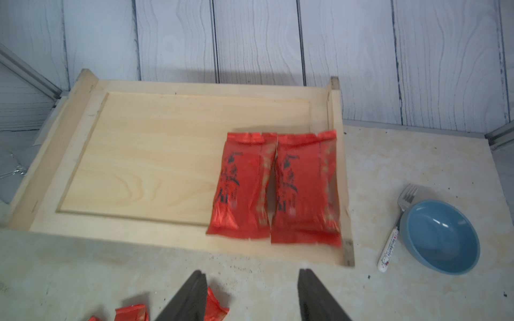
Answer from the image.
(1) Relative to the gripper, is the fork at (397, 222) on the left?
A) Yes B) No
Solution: B) No
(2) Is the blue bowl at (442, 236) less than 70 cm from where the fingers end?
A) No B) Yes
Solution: B) Yes
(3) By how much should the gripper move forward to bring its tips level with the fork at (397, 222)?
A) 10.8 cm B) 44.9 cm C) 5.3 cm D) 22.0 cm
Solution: D) 22.0 cm
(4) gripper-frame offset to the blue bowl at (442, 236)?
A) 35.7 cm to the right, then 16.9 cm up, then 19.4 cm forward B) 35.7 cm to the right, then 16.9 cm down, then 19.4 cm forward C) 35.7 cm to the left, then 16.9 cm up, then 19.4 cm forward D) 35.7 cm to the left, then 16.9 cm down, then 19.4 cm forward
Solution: B) 35.7 cm to the right, then 16.9 cm down, then 19.4 cm forward
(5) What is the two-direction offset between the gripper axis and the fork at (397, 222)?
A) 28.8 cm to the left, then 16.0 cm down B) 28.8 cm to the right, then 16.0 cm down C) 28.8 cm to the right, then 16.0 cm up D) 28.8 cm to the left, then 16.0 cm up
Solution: B) 28.8 cm to the right, then 16.0 cm down
